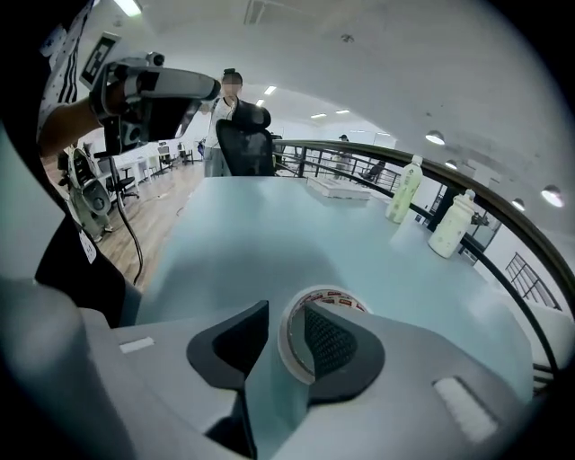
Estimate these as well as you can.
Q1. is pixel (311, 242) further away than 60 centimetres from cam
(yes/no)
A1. No.

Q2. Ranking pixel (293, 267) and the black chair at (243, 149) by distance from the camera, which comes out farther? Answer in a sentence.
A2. The more distant is the black chair at (243, 149).

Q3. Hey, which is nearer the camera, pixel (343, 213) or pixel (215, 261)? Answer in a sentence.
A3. Pixel (215, 261) is closer to the camera.

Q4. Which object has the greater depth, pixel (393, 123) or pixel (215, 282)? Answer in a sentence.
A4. Pixel (393, 123) is the farther one.

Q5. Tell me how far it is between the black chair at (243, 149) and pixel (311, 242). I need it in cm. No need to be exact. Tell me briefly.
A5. Just about 68 centimetres.

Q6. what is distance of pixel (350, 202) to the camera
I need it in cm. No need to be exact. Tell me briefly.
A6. Depth: 48 centimetres.

